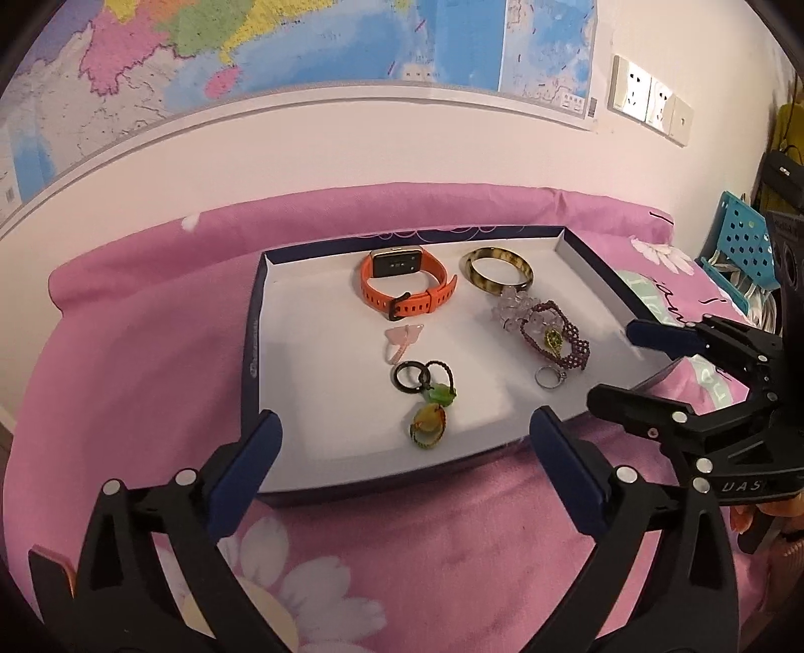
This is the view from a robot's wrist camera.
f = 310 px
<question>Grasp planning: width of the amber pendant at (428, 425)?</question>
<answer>1.8 cm.</answer>
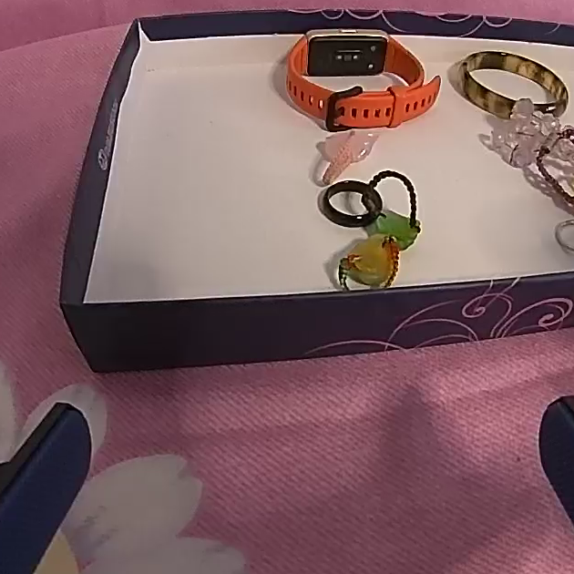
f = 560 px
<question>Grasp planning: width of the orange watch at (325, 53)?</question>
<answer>7.1 cm.</answer>
